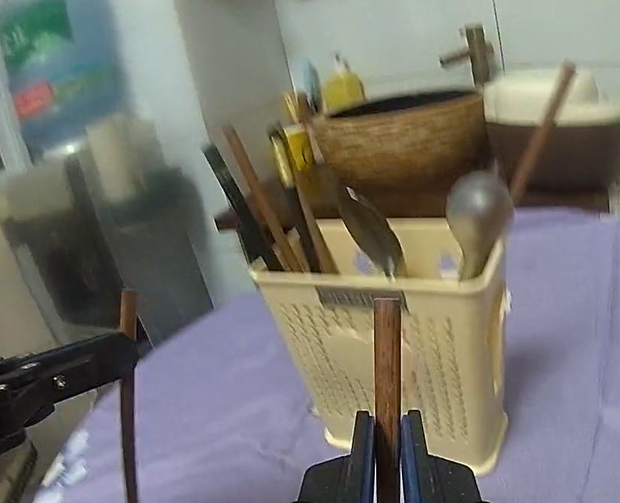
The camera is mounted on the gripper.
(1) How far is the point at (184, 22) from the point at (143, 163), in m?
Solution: 0.325m
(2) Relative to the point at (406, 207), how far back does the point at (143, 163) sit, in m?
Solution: 0.161m
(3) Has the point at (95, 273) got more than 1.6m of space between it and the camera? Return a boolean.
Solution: false
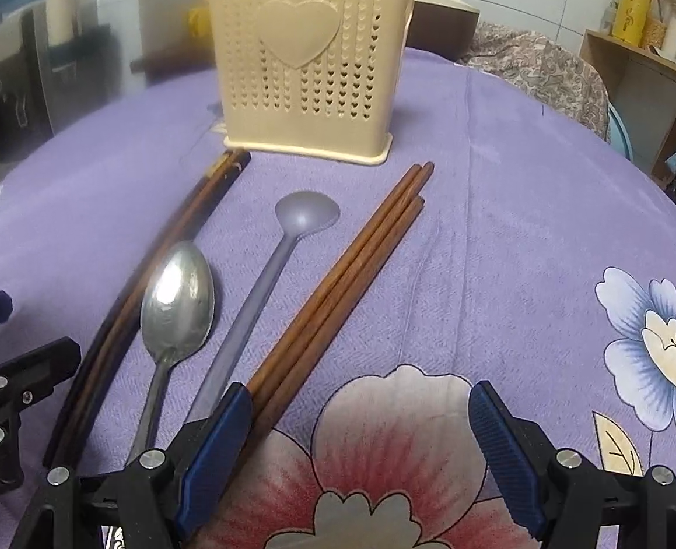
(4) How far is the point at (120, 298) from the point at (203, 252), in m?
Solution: 0.052m
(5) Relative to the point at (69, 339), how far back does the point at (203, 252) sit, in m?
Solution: 0.064m
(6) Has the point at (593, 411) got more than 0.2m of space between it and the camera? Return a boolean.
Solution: false
